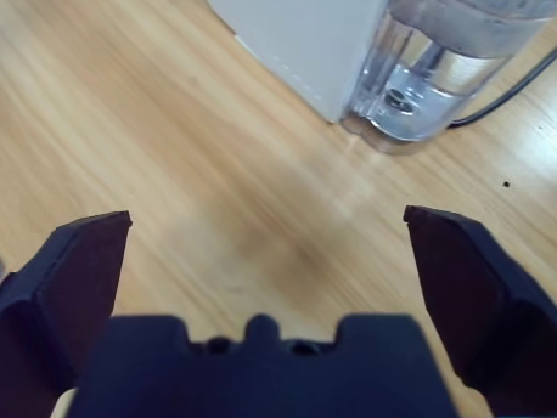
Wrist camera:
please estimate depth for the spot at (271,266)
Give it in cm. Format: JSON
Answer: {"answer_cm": 27.1}
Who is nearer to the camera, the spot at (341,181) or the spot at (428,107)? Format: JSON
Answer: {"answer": "spot at (428,107)"}
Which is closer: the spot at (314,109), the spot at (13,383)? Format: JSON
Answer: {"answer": "spot at (13,383)"}
